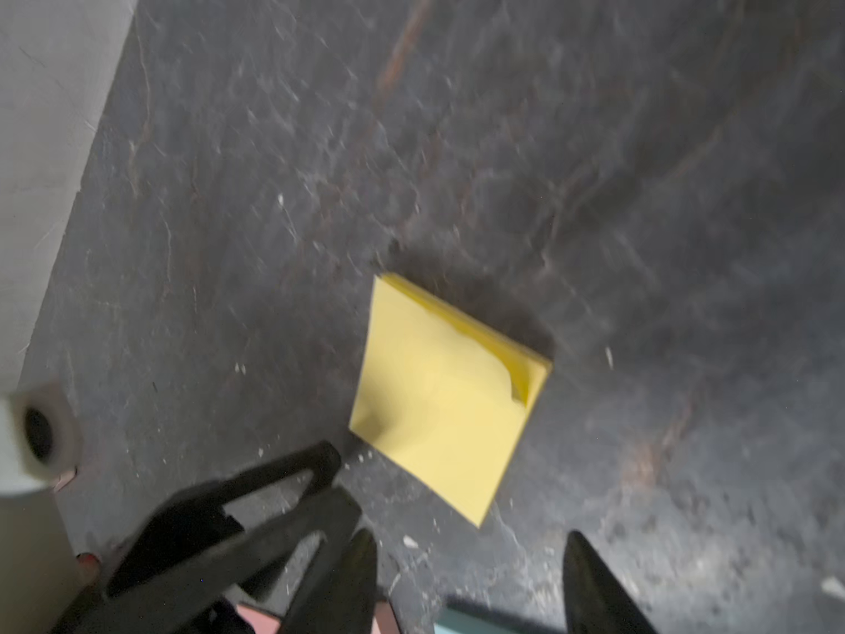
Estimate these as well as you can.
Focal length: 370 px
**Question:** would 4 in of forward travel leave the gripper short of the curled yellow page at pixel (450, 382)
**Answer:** Nope.

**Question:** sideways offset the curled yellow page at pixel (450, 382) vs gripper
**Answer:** Left: 11 mm.

